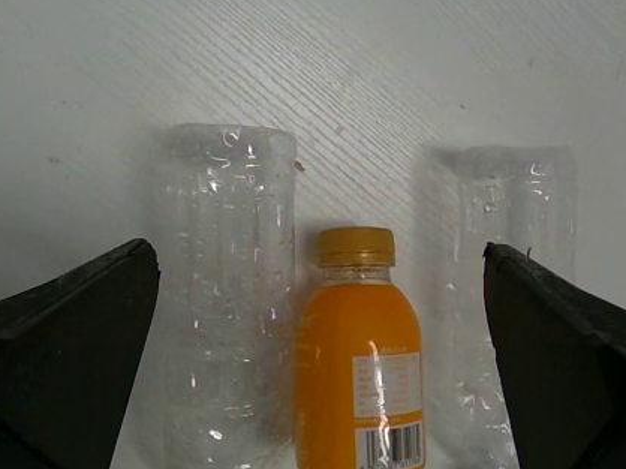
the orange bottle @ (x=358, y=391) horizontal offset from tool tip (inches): 0.5 right
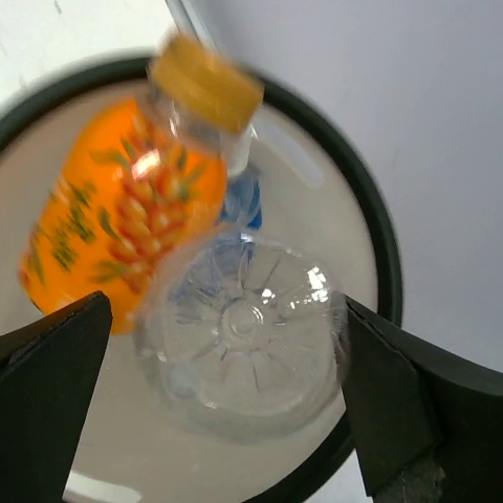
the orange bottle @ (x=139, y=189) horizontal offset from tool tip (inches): 1.1 left
